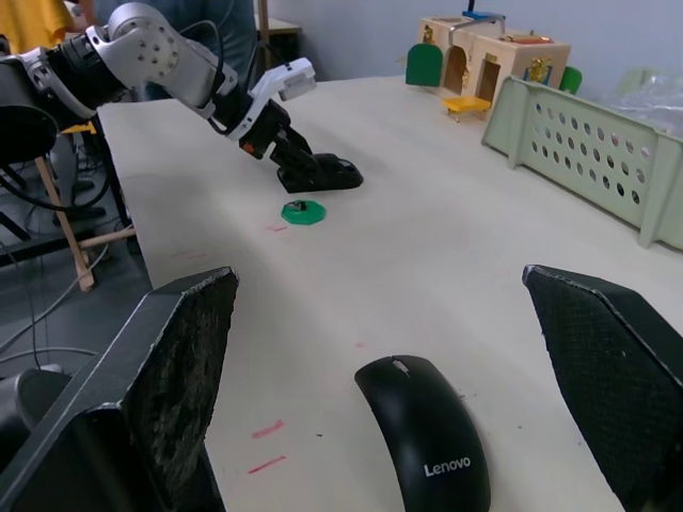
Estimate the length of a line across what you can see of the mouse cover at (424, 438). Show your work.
Actual size ≈ 5.3 cm
Edge pixels: (390, 452), (472, 420)
Size in pixels = √((472 − 390)² + (452 − 420)²) = 88 px
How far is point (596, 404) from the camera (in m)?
0.075
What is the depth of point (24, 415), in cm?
35.6
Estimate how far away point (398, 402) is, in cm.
24.6
